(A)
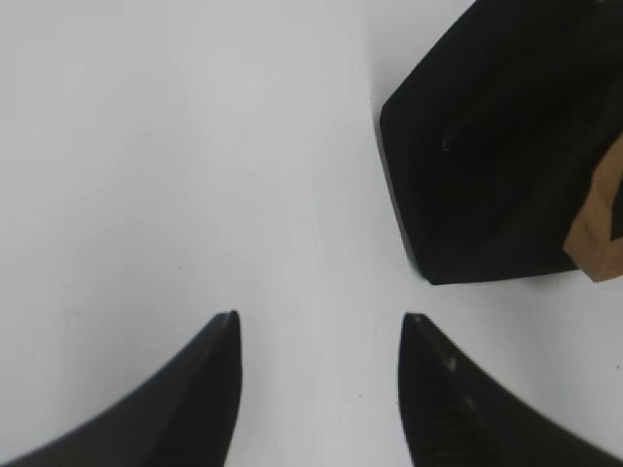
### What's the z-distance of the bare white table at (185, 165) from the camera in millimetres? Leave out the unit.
333

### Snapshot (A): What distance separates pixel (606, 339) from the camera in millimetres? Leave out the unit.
320

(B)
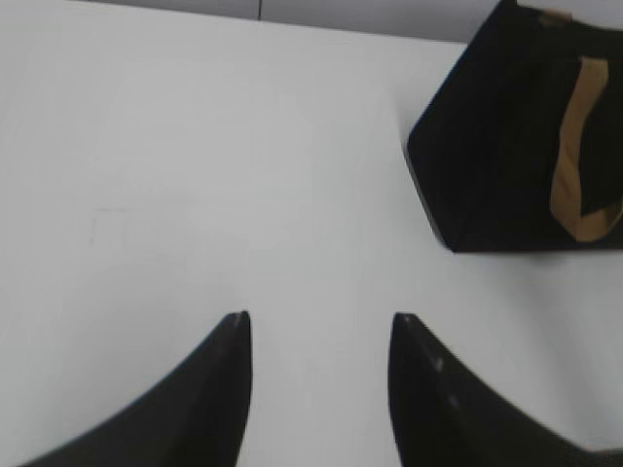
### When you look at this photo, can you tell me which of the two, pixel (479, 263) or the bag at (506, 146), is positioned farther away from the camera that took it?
pixel (479, 263)

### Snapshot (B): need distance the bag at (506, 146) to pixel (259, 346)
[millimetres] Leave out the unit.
225

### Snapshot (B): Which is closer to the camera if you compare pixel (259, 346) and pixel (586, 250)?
pixel (259, 346)

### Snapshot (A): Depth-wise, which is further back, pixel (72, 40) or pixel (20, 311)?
pixel (72, 40)

